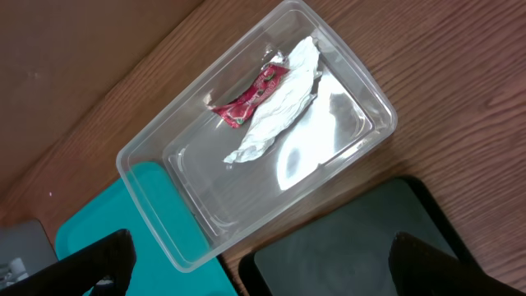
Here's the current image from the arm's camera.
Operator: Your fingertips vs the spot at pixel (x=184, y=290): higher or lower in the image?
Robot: higher
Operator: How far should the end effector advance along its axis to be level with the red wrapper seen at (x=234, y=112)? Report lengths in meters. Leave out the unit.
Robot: 0.302
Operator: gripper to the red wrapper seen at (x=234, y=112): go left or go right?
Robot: left
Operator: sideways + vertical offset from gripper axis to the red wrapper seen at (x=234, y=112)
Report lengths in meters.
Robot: 0.039 to the left, 0.044 down
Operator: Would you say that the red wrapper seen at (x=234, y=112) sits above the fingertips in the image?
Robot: yes
